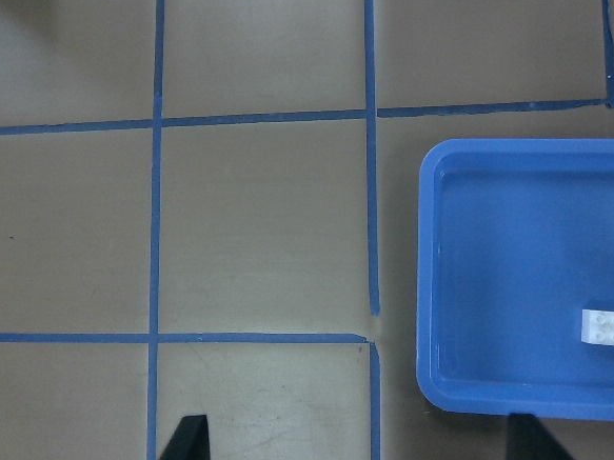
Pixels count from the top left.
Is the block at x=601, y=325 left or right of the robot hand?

right

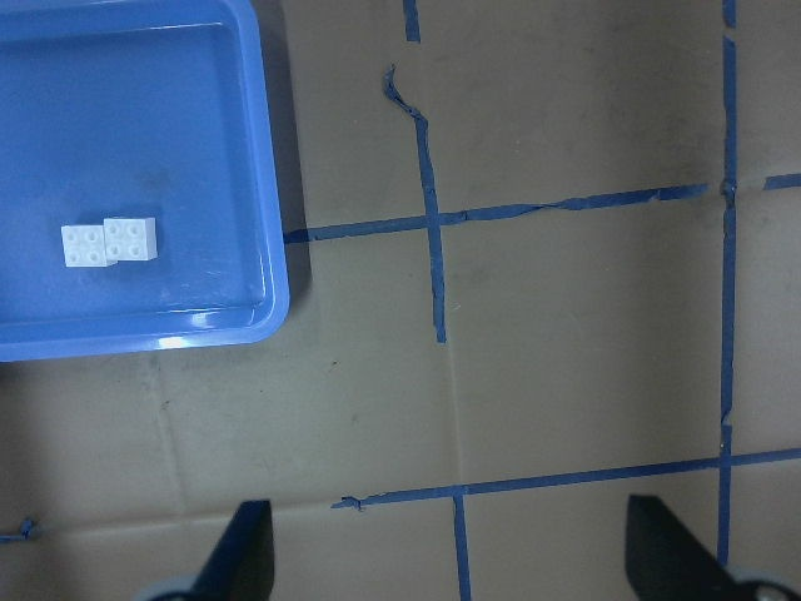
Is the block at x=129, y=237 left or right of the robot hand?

left

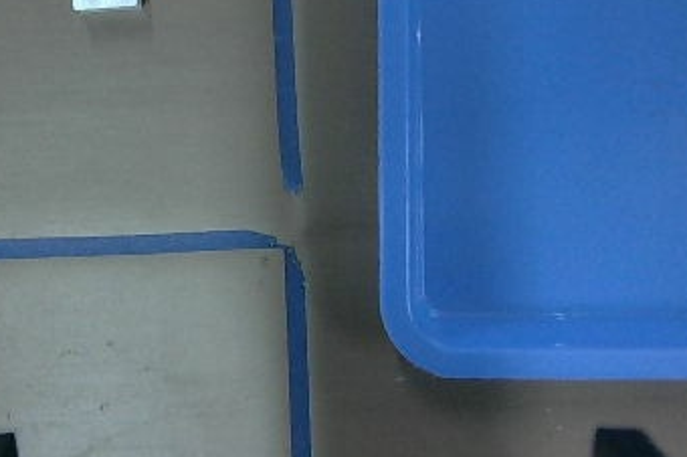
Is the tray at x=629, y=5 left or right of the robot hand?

right

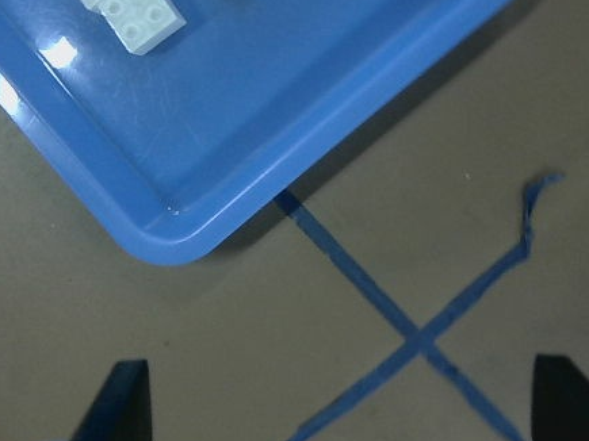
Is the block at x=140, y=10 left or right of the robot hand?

left

